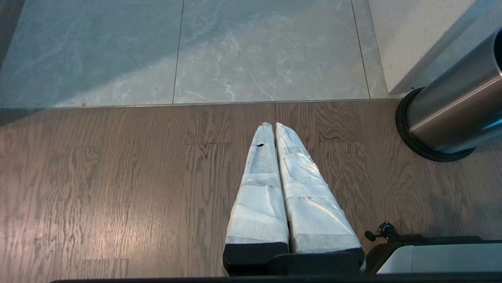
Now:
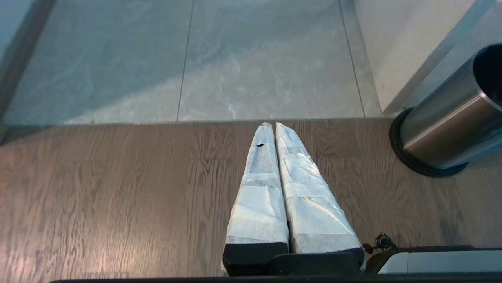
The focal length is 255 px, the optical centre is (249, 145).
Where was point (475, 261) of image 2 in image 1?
[482, 254]
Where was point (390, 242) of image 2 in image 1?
[394, 230]
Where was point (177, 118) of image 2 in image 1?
[173, 100]
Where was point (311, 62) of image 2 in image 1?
[315, 39]
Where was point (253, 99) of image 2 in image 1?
[252, 79]
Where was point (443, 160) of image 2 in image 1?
[451, 144]
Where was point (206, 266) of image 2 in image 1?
[206, 252]
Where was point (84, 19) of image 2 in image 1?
out of view
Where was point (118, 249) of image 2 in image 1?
[116, 236]
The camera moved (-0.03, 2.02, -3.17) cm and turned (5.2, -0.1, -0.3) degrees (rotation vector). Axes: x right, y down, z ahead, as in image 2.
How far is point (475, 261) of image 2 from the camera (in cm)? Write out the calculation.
Same point in image 1: (482, 254)
Lens distortion: small
With the camera's turn undone = (482, 254) rotated by (-5.2, 0.1, 0.3) degrees = (493, 284)
Disparity in y = 284 - 261 = 23 px
Pixels from centre = 284 - 145 = 139 px
Depth = (focal length × move down - pixels from centre × move ahead) / disparity = (255 × 2.02 - 139 × (-3.17)) / 23 = (515.1 - (-440.63)) / 23 = 955.73 / 23 = 41.6 cm
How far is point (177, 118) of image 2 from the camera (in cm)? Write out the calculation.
Same point in image 1: (173, 100)
Lens distortion: small
With the camera's turn undone = (173, 100) rotated by (-5.2, 0.1, 0.3) degrees = (175, 123)
Disparity in y = 123 - 118 = 5 px, too small to triangulate
Depth ≈ 84.4 cm
